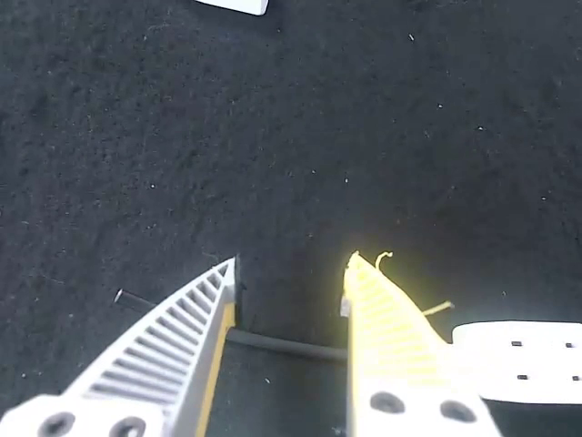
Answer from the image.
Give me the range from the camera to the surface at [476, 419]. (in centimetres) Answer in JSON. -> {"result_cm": 7}
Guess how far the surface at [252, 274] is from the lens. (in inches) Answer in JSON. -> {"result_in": 7}
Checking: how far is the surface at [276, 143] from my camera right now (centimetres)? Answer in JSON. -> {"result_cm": 20}
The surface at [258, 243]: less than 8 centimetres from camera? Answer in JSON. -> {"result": false}
